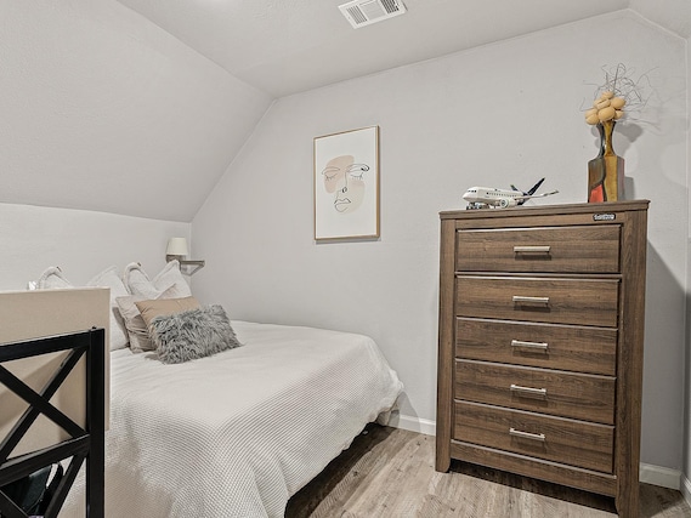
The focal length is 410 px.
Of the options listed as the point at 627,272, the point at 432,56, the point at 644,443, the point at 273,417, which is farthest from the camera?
the point at 432,56

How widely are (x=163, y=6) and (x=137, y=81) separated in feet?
1.82

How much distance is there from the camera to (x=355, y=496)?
1.94m

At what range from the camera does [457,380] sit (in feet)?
7.09

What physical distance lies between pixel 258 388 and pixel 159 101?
2.07 meters

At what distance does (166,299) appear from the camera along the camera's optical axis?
2.61 metres

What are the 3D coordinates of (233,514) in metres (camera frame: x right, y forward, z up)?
(-0.34, 1.21, -0.77)

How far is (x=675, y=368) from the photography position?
212 centimetres

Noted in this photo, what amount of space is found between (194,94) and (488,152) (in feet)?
6.58

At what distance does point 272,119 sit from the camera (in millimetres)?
3325

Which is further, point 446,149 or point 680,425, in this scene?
point 446,149

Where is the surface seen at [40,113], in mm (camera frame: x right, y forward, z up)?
(-1698, 2200, 811)

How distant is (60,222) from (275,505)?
95.7 inches

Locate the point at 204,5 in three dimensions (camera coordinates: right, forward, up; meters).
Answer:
(-0.73, 2.06, 1.30)

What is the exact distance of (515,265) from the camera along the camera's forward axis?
2.04 meters

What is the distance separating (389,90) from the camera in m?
2.85

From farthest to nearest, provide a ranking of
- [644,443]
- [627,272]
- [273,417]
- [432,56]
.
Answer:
[432,56] > [644,443] > [627,272] > [273,417]

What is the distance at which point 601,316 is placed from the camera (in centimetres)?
188

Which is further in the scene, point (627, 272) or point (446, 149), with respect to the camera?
point (446, 149)

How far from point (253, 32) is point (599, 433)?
8.93 ft

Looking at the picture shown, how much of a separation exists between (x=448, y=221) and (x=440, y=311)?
1.57 feet

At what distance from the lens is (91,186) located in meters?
2.76

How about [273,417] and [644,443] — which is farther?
[644,443]
